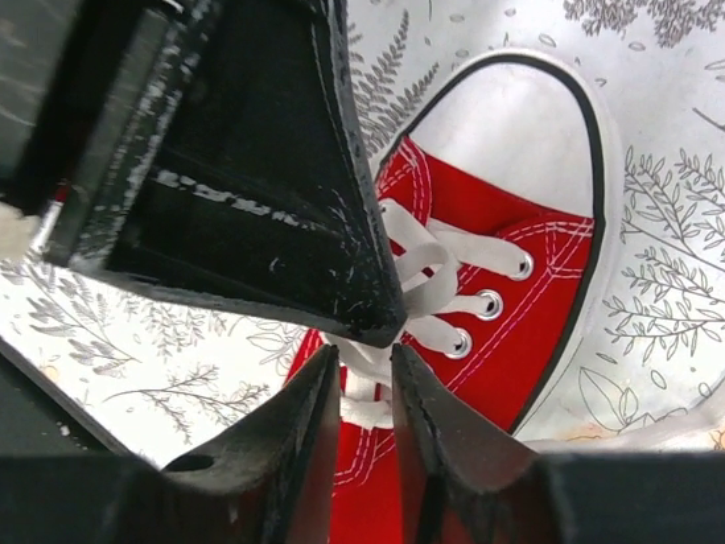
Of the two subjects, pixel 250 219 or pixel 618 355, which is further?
pixel 618 355

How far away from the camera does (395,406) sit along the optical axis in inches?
5.86

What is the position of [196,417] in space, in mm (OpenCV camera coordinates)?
(-75, 66, 257)

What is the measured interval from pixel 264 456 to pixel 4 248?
48 mm

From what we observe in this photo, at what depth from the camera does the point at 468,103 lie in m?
0.19

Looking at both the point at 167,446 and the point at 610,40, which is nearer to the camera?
the point at 610,40

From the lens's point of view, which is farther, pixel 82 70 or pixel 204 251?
pixel 204 251

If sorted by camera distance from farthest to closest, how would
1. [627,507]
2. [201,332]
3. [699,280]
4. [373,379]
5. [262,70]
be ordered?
[201,332] → [699,280] → [373,379] → [262,70] → [627,507]

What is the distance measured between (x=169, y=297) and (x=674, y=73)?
0.652 feet

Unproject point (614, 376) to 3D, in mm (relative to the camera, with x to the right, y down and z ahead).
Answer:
(93, 39, 208)

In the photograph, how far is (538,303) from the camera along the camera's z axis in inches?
7.20

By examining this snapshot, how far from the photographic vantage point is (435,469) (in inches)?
2.86

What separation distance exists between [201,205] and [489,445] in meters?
0.07

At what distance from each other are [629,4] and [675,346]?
13.0 cm

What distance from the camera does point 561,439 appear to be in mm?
211

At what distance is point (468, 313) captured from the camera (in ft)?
0.60

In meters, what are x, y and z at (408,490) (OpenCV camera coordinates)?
(0.008, 0.040, 0.104)

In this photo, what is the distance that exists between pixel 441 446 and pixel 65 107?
7.6cm

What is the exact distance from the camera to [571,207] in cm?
18.0

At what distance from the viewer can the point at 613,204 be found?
184 millimetres

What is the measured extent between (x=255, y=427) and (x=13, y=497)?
0.06m

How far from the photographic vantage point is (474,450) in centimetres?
7.9

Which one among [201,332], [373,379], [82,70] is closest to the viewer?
[82,70]
